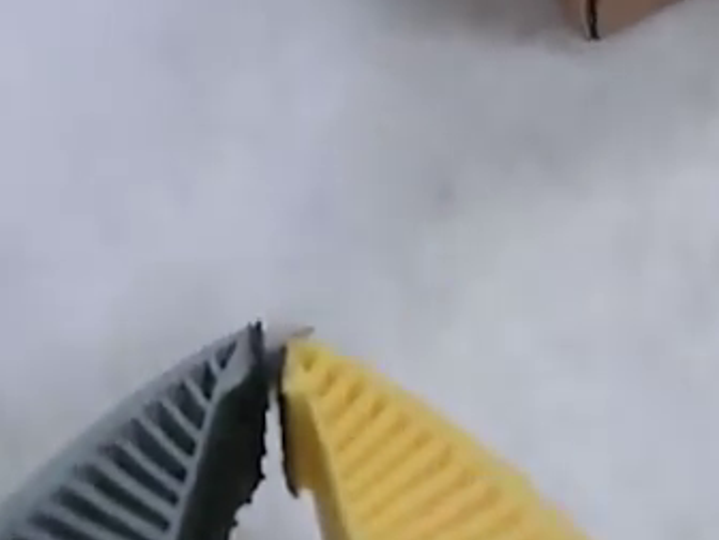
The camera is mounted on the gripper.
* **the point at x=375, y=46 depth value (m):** 0.19
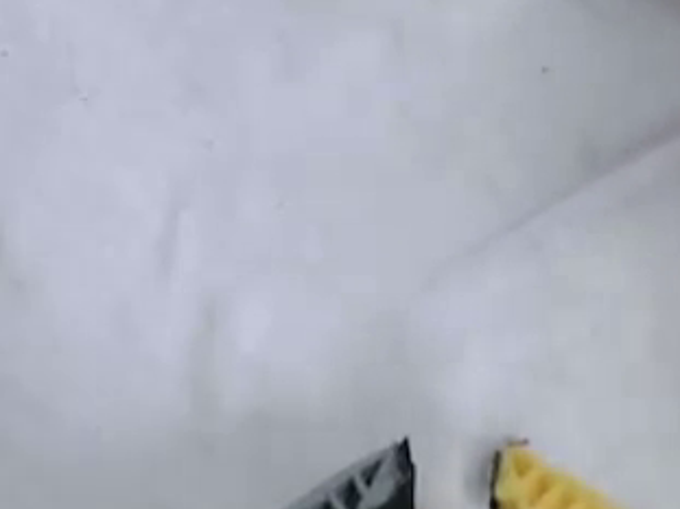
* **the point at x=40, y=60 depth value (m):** 0.19
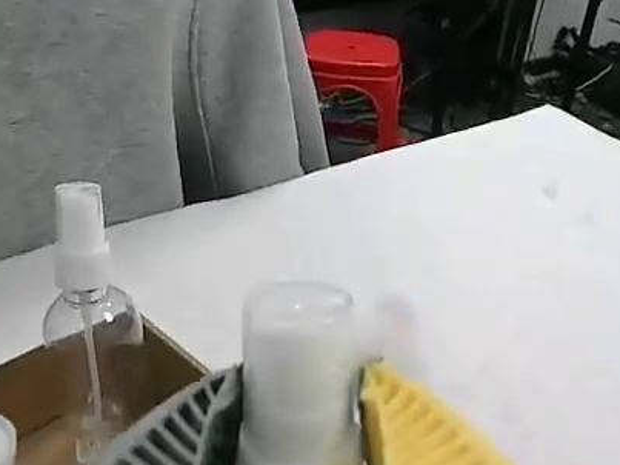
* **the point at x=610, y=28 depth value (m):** 2.80
